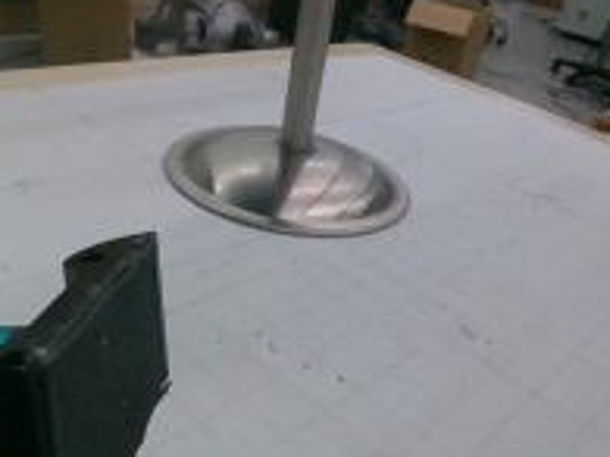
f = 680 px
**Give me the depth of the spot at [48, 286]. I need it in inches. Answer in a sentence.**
The depth of the spot at [48, 286] is 11.0 inches.

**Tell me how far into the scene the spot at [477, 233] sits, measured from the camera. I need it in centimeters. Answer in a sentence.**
The spot at [477, 233] has a depth from the camera of 39.4 centimeters.

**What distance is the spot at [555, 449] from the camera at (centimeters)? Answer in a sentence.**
The spot at [555, 449] lies at roughly 24.1 centimeters from the camera.

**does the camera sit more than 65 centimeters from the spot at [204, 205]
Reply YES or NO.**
NO

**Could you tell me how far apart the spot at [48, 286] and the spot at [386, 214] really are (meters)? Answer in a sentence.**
The segment joining the spot at [48, 286] and the spot at [386, 214] has a length of 0.188 meters.

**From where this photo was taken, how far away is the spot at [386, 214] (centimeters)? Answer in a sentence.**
Seen from the camera, the spot at [386, 214] lies at a depth of 38.6 centimeters.

